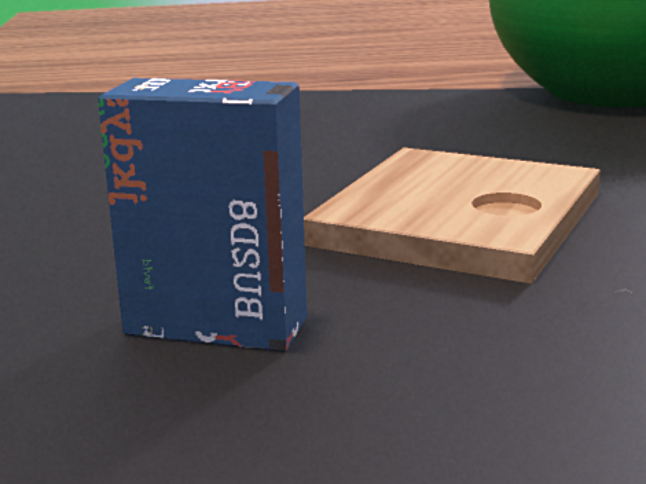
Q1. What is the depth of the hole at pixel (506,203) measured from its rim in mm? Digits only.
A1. 3

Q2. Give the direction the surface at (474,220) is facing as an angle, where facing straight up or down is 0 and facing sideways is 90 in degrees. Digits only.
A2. 0

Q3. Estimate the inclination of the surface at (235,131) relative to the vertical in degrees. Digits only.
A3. 0

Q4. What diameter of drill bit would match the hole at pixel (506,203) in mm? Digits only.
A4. 22

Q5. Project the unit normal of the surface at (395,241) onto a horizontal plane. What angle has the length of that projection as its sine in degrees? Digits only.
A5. 89

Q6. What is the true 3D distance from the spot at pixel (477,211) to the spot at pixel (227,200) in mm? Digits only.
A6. 104

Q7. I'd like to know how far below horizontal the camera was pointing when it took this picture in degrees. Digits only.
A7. 22

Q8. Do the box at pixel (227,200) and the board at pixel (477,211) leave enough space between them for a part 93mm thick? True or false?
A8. False

